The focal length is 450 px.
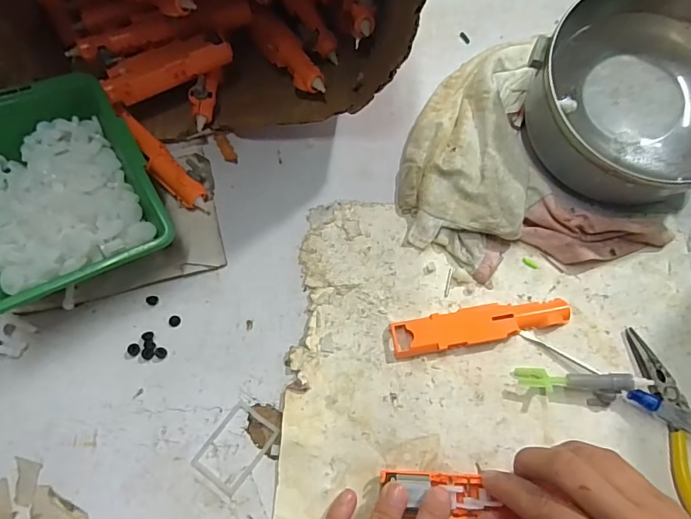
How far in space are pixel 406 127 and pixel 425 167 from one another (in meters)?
0.05

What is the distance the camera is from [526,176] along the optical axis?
1.026ft

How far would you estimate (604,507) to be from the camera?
0.20 metres

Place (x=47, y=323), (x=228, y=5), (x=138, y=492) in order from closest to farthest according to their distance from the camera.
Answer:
(x=138, y=492) → (x=47, y=323) → (x=228, y=5)

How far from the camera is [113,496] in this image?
0.26m

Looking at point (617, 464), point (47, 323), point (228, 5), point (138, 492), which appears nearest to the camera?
point (617, 464)

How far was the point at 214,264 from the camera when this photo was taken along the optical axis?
0.31 meters

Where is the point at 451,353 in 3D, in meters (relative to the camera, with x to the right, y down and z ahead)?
(0.069, 0.061, 0.294)

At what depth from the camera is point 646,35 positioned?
0.30 metres

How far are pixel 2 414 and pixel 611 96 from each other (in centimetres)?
44.8

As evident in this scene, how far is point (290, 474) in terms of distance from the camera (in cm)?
26.4

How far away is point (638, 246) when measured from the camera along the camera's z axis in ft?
1.04

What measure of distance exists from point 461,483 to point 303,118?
0.851 feet

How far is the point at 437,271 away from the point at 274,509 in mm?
180

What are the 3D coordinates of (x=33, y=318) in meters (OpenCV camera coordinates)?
(-0.198, 0.038, 0.292)

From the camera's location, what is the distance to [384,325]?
0.30m

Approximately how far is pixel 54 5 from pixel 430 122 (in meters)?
0.28

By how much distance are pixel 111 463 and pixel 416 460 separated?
0.592ft

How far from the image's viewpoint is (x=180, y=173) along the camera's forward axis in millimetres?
319

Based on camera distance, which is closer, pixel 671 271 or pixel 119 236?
pixel 119 236

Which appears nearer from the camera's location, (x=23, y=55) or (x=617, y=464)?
(x=617, y=464)

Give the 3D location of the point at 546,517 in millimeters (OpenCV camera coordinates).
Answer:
(97, 124, 213)
